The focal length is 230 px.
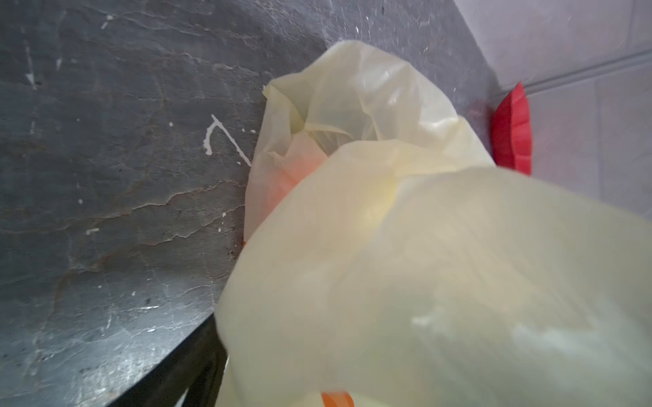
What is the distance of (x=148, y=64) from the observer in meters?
0.133

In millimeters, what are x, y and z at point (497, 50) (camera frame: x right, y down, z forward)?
(438, -344, 576)

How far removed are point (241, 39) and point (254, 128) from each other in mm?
62

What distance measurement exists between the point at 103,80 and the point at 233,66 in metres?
0.074

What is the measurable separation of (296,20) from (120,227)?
20.1 centimetres

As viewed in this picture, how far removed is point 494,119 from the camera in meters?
0.555

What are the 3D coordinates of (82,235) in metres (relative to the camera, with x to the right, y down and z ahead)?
(-0.121, 0.019, 0.113)

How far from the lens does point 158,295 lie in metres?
0.132

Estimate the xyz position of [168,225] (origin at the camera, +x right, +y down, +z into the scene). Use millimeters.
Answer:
(-94, 17, 136)

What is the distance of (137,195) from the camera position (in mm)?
128

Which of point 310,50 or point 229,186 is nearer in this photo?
point 229,186

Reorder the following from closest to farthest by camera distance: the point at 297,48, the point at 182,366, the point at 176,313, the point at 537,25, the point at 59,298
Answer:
the point at 182,366 → the point at 59,298 → the point at 176,313 → the point at 297,48 → the point at 537,25

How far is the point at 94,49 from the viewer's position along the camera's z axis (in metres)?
0.119

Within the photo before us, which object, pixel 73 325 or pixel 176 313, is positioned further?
pixel 176 313

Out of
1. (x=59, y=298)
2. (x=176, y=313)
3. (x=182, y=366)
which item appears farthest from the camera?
(x=176, y=313)

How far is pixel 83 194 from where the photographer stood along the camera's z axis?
114 millimetres

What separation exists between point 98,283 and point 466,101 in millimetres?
594

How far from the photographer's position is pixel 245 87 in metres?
0.170

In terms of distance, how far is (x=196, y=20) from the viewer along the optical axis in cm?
15.0

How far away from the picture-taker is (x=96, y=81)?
0.389 feet

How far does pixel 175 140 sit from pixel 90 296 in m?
0.087

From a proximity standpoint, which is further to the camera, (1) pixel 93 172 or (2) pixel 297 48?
(2) pixel 297 48

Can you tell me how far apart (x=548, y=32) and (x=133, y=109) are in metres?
0.797
